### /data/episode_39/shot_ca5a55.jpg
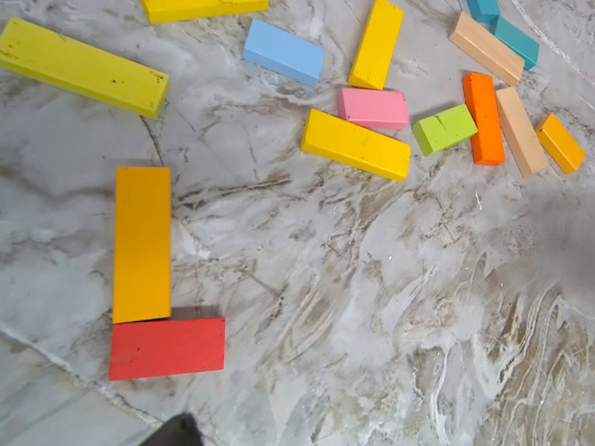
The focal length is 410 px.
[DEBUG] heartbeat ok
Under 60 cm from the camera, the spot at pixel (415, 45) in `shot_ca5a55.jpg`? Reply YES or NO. YES
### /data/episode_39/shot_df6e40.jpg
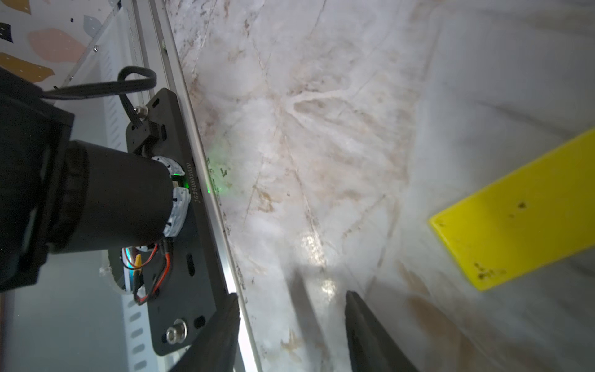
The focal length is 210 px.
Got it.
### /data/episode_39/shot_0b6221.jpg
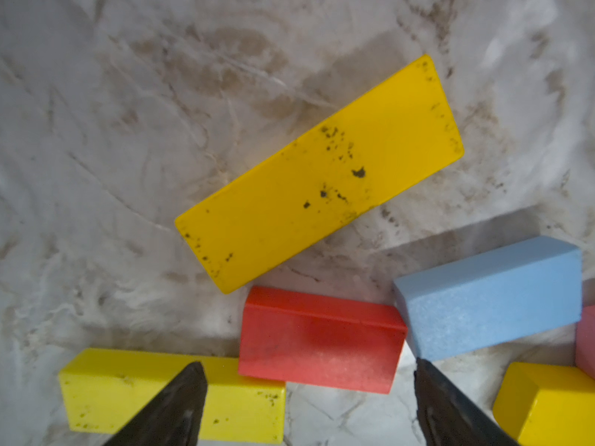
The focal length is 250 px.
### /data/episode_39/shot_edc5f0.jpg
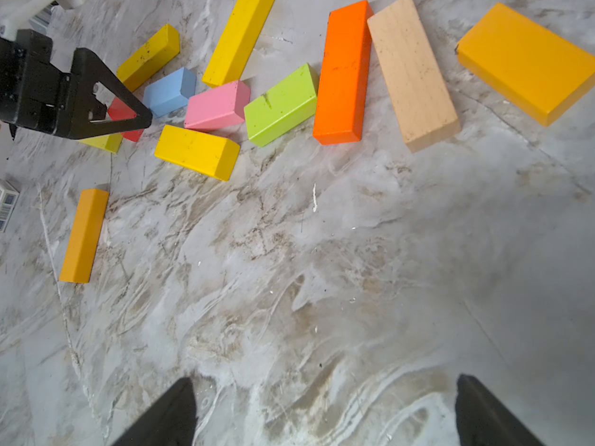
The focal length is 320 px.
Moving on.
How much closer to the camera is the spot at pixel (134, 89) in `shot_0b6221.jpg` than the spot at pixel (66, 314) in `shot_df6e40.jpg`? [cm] 13.7 cm
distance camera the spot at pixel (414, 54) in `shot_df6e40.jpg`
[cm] Approx. 11.1 cm
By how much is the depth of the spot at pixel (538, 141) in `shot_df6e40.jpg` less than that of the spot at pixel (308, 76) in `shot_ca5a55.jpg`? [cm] 25.3 cm
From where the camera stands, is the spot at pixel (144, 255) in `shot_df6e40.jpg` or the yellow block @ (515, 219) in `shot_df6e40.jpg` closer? The yellow block @ (515, 219) in `shot_df6e40.jpg`
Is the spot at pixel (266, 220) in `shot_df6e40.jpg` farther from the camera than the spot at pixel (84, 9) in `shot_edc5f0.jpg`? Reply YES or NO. NO
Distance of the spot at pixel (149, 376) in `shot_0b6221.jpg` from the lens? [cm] Approx. 10.1 cm
